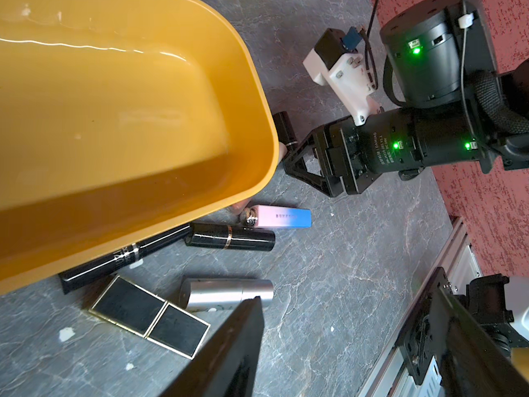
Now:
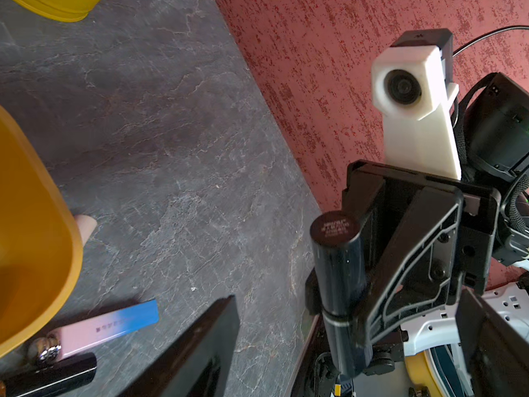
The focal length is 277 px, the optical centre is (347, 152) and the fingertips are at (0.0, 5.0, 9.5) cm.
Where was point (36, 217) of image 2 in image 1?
[253, 122]
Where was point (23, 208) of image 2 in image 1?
[247, 114]
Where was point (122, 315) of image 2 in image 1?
[290, 212]
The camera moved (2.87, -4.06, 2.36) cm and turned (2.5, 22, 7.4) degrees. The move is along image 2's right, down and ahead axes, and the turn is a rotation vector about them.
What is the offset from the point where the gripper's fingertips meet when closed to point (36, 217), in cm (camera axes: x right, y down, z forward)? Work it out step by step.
In image 1: (253, 122)
Lens distortion: small
Corrected for the turn = (253, 122) rotated by (-2.5, -22, -7.4) degrees = (106, 152)
Parallax in x = 106 − 36 = 70 px
Pixels from centre = 106 − 347 = -241 px
Depth = (focal length × move right − pixels from centre × move ahead) ÷ parallax = (277 × 2.87 − (-241) × 2.36) ÷ 70 = (794.99 − (-568.76)) ÷ 70 = 1363.75 ÷ 70 = 19.5 cm
Right of the camera ≈ -22.0 cm
Down from the camera ≈ 4.3 cm
From the fingertips = (right, down, depth) − fingertips = (-22.0, 4.3, 19.5) − (0.0, 5.0, 9.5) = (-22.0, -0.7, 10.0) cm
If I closed now, would that point be between the fingertips? no
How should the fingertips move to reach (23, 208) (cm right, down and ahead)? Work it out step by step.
In image 1: (247, 114)
Lens distortion: small
Corrected for the turn = (247, 114) rotated by (-2.5, -22, -7.4) degrees = (95, 143)
Parallax in x = 95 − 23 = 72 px
Pixels from centre = 95 − 347 = -252 px
Depth = (focal length × move right − pixels from centre × move ahead) ÷ parallax = (277 × 2.87 − (-252) × 2.36) ÷ 72 = (794.99 − (-594.72)) ÷ 72 = 1389.71 ÷ 72 = 19.3 cm
Right of the camera ≈ -22.7 cm
Down from the camera ≈ 3.6 cm
From the fingertips = (right, down, depth) − fingertips = (-22.7, 3.6, 19.3) − (0.0, 5.0, 9.5) = (-22.7, -1.4, 9.8) cm
If I closed now, would that point be between the fingertips? no
